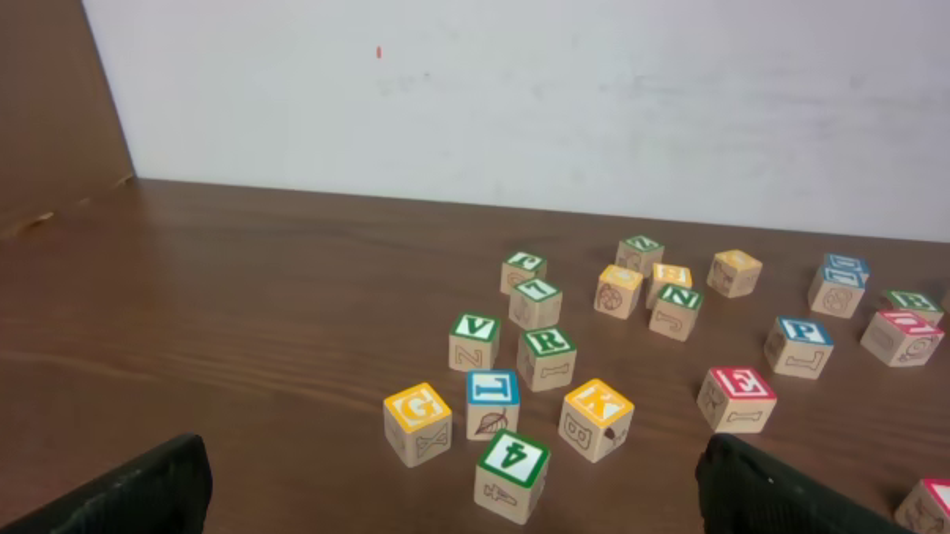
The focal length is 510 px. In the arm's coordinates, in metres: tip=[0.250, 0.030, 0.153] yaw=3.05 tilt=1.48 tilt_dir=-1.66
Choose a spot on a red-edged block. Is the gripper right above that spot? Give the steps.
Red-edged block: pixel (903, 337)
Where the gripper would land: below the picture
Gap right in the picture ≈ 0.329 m
Gap up in the picture ≈ 0.229 m
Picture right, in the arm's axes = (cos(yaw), sin(yaw)) = (cos(3.05), sin(3.05)) = (-0.996, 0.091)
Picture up, in the arm's axes = (-sin(yaw), cos(yaw)) = (-0.091, -0.996)
Move = gap right × picture right + gap up × picture up = 0.329 × (-0.996, 0.091) + 0.229 × (-0.091, -0.996) = (-0.349, -0.198) m
New position = tip + move = (0.250, 0.030) + (-0.349, -0.198) = (-0.099, -0.168) m
Distance to move = √((-0.349)² + (-0.198)²) = 0.401 m
Lined up (within 0.02 m)? 0.401 ≥ 0.02, so no
